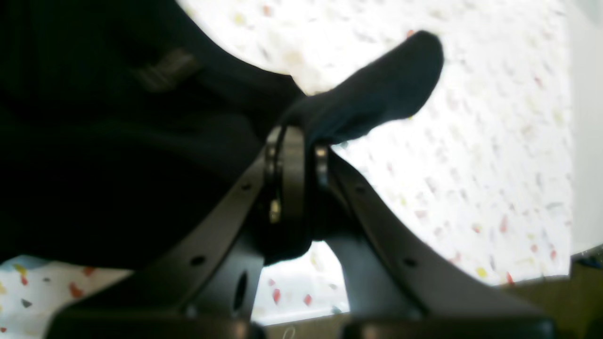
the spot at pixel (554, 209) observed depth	29.6 cm
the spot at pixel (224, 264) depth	5.9 cm
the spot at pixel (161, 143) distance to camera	17.7 cm
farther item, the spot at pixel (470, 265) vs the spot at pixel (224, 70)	the spot at pixel (470, 265)
